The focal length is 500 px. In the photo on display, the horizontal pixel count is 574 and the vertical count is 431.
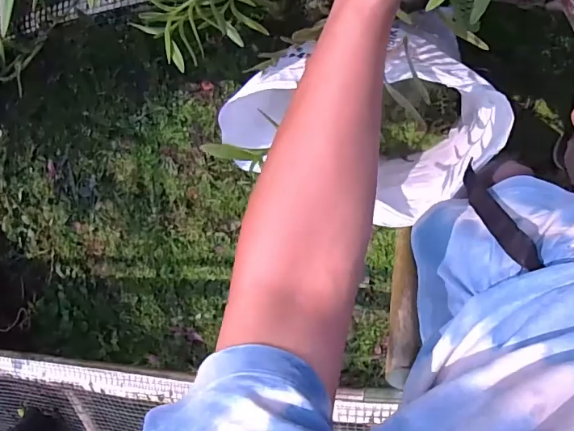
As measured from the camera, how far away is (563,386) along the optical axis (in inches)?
9.15

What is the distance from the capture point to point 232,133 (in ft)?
2.30

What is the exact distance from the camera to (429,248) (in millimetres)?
470

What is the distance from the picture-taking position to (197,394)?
279mm

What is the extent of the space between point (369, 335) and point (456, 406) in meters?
1.20

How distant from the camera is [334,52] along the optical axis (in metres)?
0.33

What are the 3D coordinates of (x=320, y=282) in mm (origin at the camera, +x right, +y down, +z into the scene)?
(21, 41, 306)

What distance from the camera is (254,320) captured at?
11.70 inches

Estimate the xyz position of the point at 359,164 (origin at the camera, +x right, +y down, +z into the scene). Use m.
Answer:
(0.046, -0.033, 0.319)

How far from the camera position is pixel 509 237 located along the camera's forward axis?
0.38 m

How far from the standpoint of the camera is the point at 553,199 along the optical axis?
0.44 meters

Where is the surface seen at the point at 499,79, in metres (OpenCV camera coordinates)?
(0.506, -0.361, 1.140)

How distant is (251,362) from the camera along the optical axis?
0.27 m
